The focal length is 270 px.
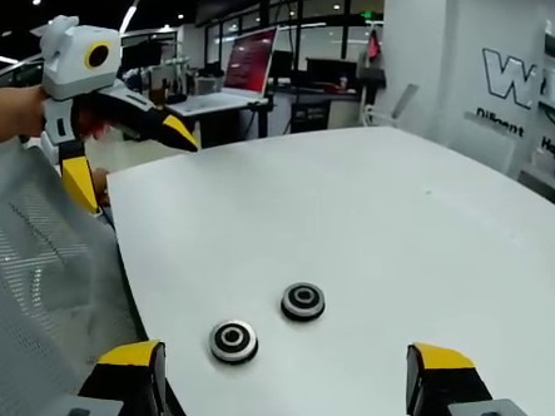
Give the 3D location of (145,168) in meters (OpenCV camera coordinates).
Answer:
(-0.310, -0.094, 0.566)

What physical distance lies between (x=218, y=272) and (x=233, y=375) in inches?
5.16

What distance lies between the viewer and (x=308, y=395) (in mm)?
177

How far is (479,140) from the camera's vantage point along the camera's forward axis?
91.8 cm

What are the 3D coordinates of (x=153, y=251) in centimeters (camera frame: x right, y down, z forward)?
(-16.5, 5.6, 32.2)

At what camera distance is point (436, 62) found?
1668mm

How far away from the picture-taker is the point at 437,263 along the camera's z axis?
325mm

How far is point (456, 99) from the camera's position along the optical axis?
1.827 meters

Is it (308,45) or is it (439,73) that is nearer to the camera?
(439,73)

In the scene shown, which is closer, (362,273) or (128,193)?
(362,273)

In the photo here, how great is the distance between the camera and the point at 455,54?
166.0 centimetres

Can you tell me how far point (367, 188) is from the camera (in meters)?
0.523

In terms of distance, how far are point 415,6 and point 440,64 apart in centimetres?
60.5

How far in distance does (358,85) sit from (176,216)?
7.838ft

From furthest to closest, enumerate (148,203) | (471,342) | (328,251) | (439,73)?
(439,73) > (148,203) > (328,251) > (471,342)

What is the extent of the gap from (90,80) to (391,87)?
2.435 m

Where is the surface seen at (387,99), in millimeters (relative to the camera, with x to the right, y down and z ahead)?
(1000, -1001, 2134)

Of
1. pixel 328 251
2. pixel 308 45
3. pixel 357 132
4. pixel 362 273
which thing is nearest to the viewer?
pixel 362 273

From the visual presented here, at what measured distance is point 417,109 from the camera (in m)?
1.923

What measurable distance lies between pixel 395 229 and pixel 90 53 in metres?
0.459

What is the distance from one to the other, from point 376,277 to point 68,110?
37.7cm

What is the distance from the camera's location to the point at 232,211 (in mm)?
419

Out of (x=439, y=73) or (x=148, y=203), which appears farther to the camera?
(x=439, y=73)
